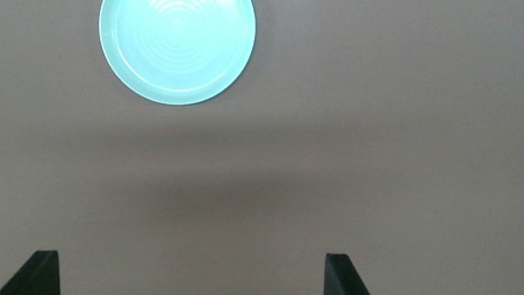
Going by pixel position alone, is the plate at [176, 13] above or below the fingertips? The plate at [176, 13] appears above the fingertips in the 2D image.
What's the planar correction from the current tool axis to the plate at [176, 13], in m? It's 0.046 m left and 0.125 m up.
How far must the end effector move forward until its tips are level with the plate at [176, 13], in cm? About 39.3 cm along the axis.
